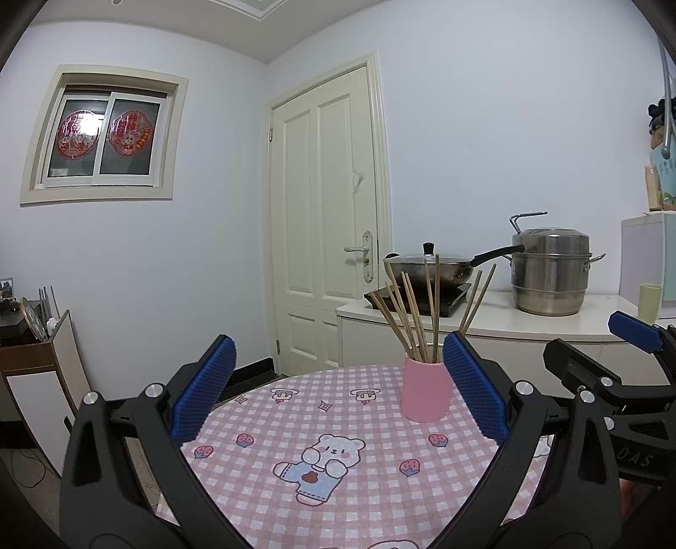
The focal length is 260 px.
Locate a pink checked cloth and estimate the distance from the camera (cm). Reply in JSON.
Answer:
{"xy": [322, 473], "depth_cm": 24.1}

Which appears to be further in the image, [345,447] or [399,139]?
[399,139]

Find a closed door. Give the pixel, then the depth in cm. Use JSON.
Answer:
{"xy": [326, 235], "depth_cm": 146.3}

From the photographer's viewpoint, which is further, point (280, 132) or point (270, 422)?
point (280, 132)

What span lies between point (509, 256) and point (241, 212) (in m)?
1.585

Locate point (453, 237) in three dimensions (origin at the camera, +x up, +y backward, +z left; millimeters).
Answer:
(99, -1038, -485)

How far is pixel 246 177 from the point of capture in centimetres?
169.6

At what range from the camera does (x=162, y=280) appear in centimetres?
125.4

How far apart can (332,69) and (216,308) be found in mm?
1701

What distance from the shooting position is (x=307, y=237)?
5.084 ft

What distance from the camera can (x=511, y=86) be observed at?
772mm

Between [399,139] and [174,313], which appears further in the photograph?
[174,313]

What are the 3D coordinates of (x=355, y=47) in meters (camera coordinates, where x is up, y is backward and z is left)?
(1.319, -1.219, -0.099)

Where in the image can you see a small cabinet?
(37, 381)

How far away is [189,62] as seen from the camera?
119.6cm

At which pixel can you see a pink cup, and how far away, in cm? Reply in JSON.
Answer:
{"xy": [424, 391], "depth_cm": 33.0}

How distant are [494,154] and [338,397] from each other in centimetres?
105.1

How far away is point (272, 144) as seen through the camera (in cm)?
170.1

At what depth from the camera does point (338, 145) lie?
4.471 feet

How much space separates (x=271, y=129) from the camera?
169.8 centimetres

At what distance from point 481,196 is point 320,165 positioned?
91.2 cm
